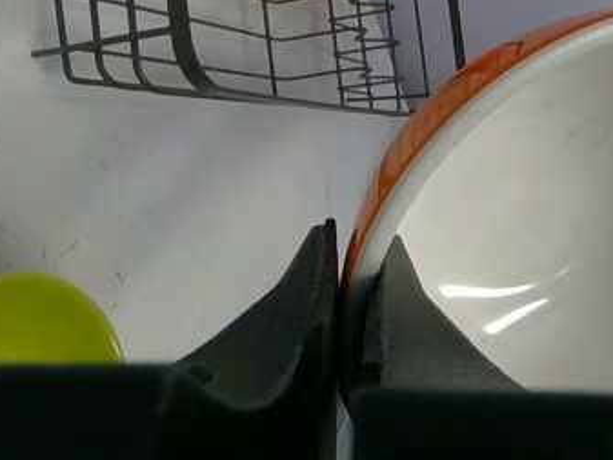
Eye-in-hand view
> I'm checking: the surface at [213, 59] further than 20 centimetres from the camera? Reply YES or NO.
YES
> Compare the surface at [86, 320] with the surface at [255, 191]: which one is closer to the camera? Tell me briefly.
The surface at [86, 320], by the look of it.
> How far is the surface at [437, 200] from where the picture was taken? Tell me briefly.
About 16.4 centimetres from the camera.
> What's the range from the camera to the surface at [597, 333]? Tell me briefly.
I'd estimate 18.0 centimetres.
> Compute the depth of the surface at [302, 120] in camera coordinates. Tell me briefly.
I'd say 60.2 centimetres.
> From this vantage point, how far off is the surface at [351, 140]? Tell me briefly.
About 68.3 centimetres from the camera.
